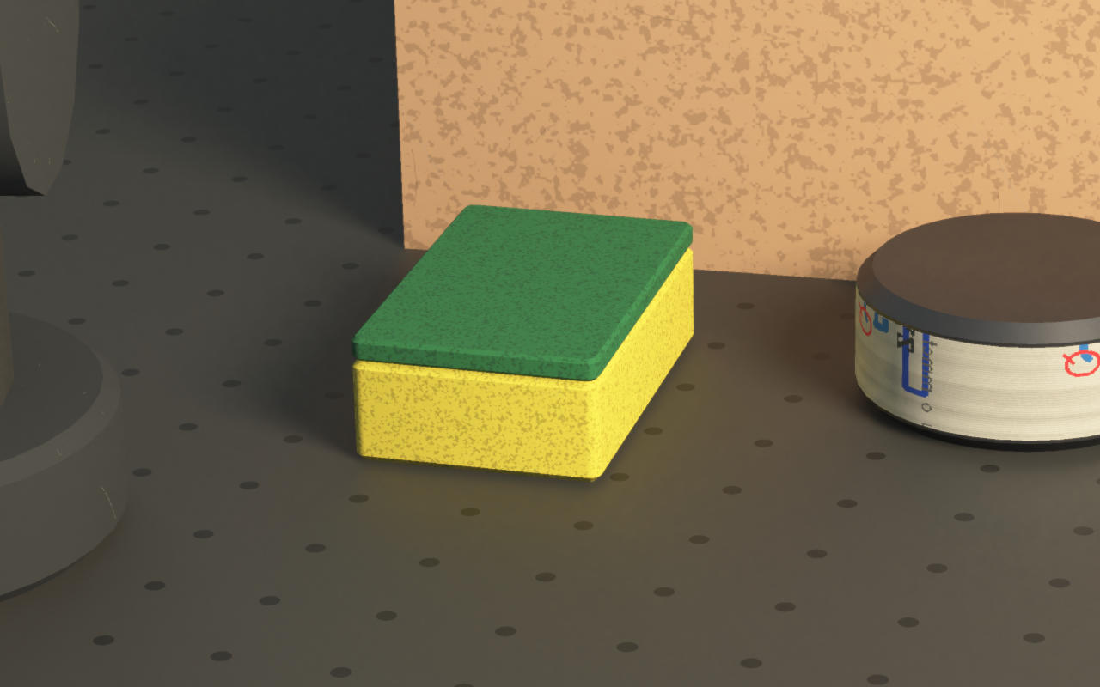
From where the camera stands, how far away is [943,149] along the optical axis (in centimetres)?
105.0

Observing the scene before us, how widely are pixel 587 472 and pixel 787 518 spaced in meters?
0.053

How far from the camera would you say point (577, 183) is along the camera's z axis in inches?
42.55

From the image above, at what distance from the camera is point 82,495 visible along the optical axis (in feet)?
2.973

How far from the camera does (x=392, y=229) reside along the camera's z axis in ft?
3.662

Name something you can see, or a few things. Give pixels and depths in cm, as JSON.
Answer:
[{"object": "sponge", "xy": [524, 343], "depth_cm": 94.8}]

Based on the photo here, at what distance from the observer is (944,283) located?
0.974 meters

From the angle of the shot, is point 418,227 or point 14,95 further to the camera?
point 418,227

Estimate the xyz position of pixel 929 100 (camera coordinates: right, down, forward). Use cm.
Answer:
(10.3, -6.6, 104.5)

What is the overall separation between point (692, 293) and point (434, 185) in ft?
0.332

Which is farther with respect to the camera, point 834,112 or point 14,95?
point 834,112

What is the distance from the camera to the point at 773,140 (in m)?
1.061

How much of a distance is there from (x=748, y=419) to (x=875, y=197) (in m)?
0.104

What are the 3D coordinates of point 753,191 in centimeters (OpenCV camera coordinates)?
(5.7, -4.2, 106.8)

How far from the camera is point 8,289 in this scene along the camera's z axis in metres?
1.080

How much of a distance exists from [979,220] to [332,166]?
237 mm

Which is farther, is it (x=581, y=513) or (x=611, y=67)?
(x=611, y=67)

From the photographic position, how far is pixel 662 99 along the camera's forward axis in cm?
106.5
